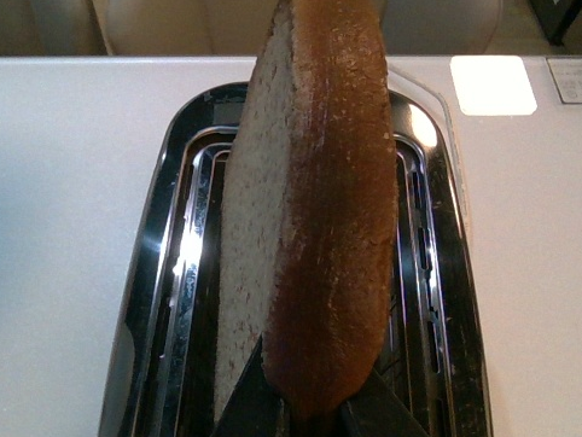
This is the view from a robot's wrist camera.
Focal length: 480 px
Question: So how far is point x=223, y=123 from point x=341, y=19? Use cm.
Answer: They're about 17.2 cm apart.

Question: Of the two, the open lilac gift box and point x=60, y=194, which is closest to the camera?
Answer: I'd need a view that shows the open lilac gift box, and this one doesn't.

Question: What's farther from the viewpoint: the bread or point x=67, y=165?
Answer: Point x=67, y=165, by depth.

